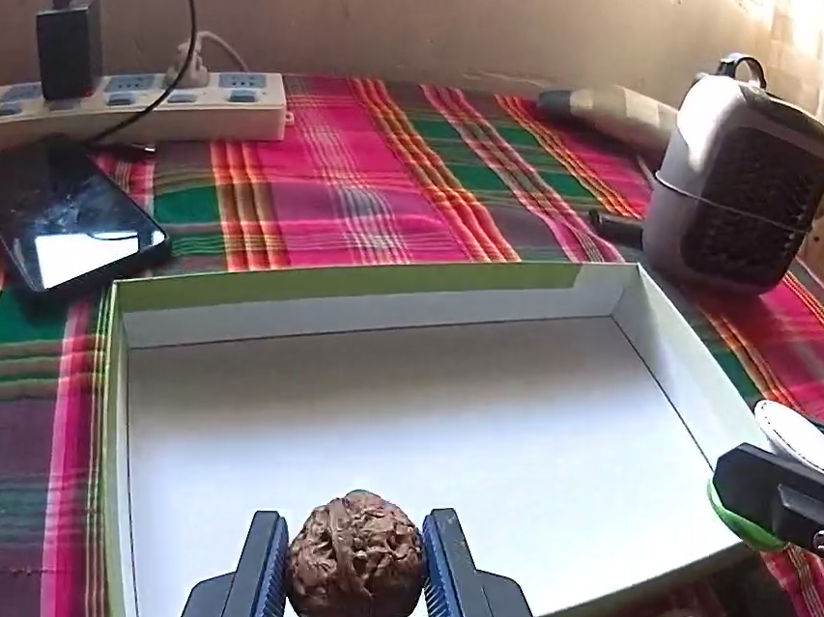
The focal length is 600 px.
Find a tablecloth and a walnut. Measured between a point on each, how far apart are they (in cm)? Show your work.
Tablecloth: at (355, 184), depth ≈ 34.2 cm
Walnut: at (355, 563), depth ≈ 10.0 cm
Gap in the image plane ≈ 14.6 cm
Depth gap = 34.2 - 10.0 = 24.2 cm
Distance = sqrt(gap in the image plane^2 + depth gap^2) = sqrt(14.6^2 + 24.2^2) = 28.3 cm
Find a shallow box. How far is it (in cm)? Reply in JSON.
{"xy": [673, 339], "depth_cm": 24.6}
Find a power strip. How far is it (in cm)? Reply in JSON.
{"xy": [113, 112], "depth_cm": 33.4}
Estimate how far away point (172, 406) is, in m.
0.21
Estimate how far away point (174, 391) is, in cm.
21.5
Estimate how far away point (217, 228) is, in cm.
29.0
